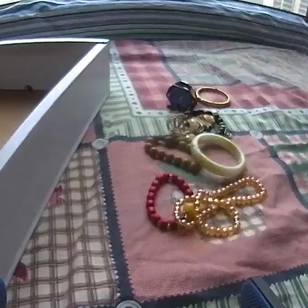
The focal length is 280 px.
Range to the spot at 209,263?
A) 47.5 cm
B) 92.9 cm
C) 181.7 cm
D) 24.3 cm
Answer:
D) 24.3 cm
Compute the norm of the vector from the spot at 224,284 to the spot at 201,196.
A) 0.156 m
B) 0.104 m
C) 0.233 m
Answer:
B) 0.104 m
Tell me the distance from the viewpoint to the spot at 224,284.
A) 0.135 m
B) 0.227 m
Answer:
B) 0.227 m
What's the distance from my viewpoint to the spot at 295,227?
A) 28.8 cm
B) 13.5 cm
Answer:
A) 28.8 cm
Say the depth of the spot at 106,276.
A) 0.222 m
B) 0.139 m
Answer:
A) 0.222 m
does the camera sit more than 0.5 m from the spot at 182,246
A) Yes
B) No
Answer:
B) No
